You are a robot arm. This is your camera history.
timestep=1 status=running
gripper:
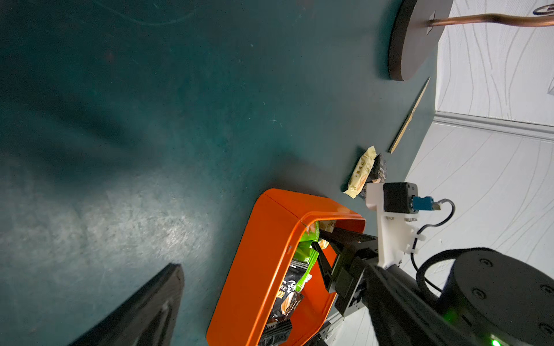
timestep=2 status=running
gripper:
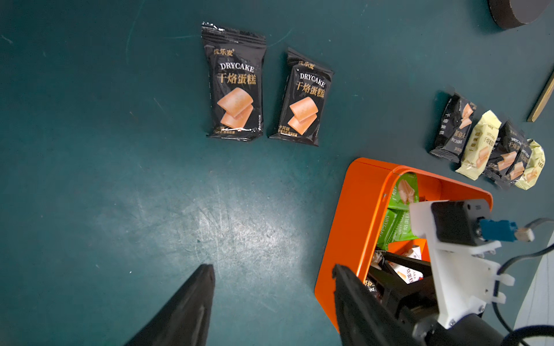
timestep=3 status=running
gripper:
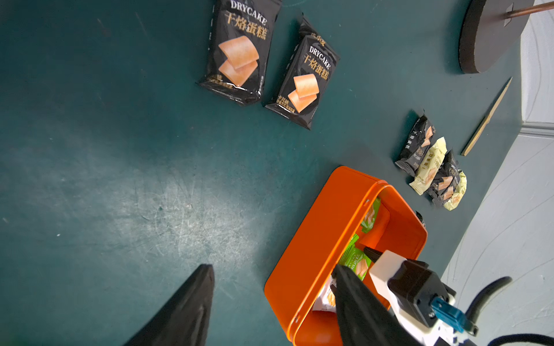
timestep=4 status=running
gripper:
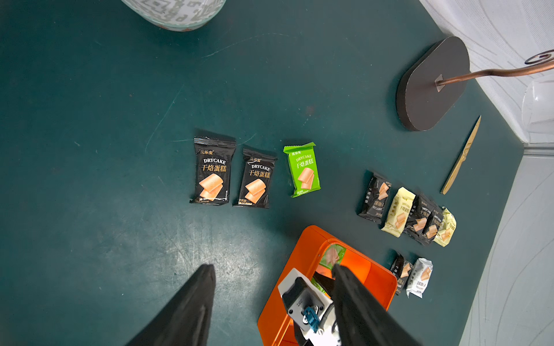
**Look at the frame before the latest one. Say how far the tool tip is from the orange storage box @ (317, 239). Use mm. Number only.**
119

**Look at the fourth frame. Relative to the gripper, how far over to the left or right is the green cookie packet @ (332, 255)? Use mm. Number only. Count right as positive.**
97

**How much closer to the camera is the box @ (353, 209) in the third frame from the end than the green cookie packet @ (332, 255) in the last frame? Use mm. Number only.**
120

